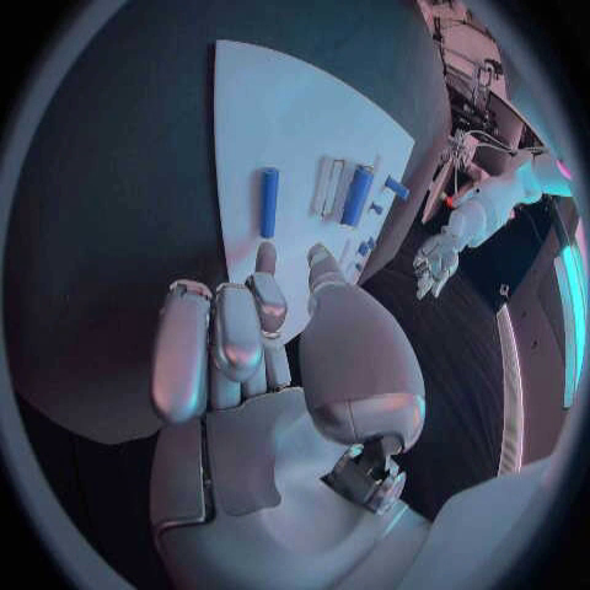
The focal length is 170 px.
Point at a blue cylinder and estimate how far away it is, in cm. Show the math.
Pixel: (359, 187)
Edges: (347, 224), (366, 167)
Span in the image = sqrt((366 - 347)**2 + (224 - 167)**2) = 60 px
Actual span ~ 6.4 cm
Distance = focal length * actual span / span in the image = 170 * 6.4 / 60 = 18.1 cm
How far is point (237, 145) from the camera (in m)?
0.097
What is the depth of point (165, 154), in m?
0.071
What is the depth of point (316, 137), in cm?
13.1
